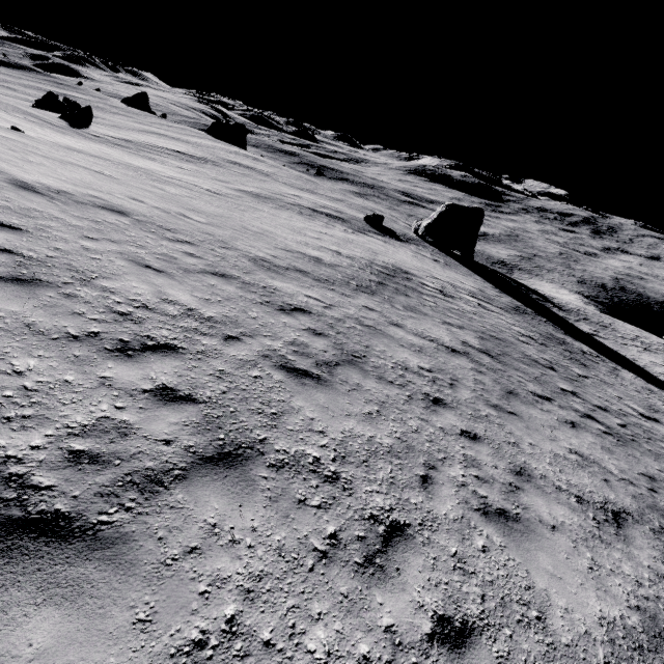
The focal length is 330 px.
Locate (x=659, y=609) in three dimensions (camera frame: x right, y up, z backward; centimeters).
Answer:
(505, -428, -512)

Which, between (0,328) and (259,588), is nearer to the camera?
(259,588)

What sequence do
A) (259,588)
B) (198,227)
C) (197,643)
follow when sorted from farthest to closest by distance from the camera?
1. (198,227)
2. (259,588)
3. (197,643)

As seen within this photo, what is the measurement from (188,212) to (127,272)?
8383 millimetres

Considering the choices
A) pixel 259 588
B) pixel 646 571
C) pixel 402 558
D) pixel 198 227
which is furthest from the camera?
pixel 198 227

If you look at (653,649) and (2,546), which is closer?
(2,546)

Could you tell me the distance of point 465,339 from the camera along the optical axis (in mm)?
13164

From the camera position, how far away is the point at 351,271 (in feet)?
51.9

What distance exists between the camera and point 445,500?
510 cm

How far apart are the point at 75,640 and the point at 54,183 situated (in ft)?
38.9

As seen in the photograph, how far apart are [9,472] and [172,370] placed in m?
2.09

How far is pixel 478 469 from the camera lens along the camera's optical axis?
6223 millimetres

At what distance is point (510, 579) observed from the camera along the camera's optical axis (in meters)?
4.36

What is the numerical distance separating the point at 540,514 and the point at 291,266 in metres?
10.2

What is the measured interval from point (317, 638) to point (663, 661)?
5.00m

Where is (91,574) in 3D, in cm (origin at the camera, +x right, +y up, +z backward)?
(-181, -182, -250)

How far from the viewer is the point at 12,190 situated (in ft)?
25.4

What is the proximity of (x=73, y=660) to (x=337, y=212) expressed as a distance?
3832cm

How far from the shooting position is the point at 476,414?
8.10 meters

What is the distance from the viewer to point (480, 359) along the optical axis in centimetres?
1186

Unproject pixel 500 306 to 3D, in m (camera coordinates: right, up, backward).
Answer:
(12.59, 1.90, -24.80)

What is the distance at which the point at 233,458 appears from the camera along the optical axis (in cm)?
400
